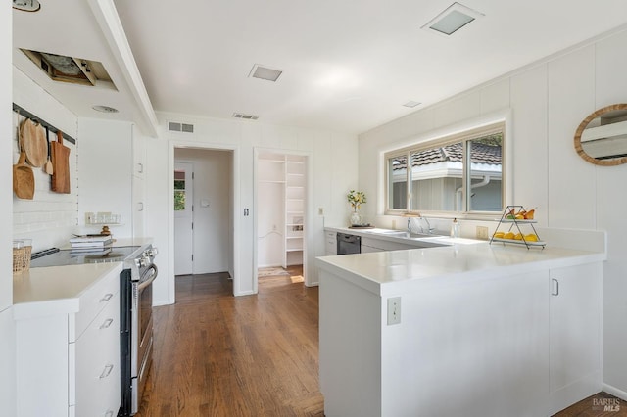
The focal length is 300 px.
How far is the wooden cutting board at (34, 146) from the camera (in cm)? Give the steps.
Edges: (29, 119), (37, 167)
True span ≈ 32.0 cm
Span in pixels = √((37 − 29)² + (167 − 119)²) = 49 px
Depth = focal length × true span ÷ span in pixels = 300 × 32.0 ÷ 49 = 195.9 cm
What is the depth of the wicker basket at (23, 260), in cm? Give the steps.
Edges: (22, 246), (22, 272)
True span ≈ 12.1 cm
Span in pixels = 272 − 246 = 26 px
Depth = focal length × true span ÷ span in pixels = 300 × 12.1 ÷ 26 = 139.6 cm
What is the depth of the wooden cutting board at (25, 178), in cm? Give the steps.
Edges: (23, 150), (23, 199)
True span ≈ 29.4 cm
Span in pixels = 199 − 150 = 49 px
Depth = focal length × true span ÷ span in pixels = 300 × 29.4 ÷ 49 = 180.0 cm
